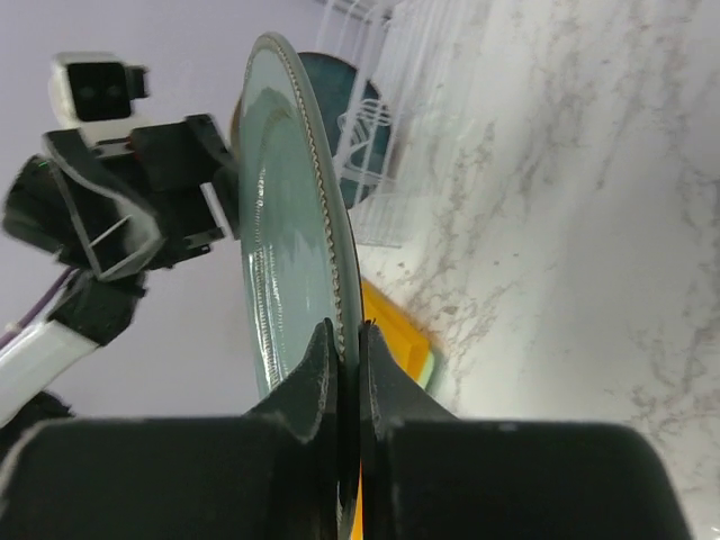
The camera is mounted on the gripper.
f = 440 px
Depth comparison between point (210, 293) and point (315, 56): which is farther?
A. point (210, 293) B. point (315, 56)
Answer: A
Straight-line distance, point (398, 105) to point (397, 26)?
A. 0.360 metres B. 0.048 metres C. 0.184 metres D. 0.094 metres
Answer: C
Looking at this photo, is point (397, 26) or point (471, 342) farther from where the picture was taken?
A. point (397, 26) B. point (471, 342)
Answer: A
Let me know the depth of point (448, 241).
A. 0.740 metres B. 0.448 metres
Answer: B
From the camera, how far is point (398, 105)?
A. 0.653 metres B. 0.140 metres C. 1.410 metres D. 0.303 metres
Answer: A
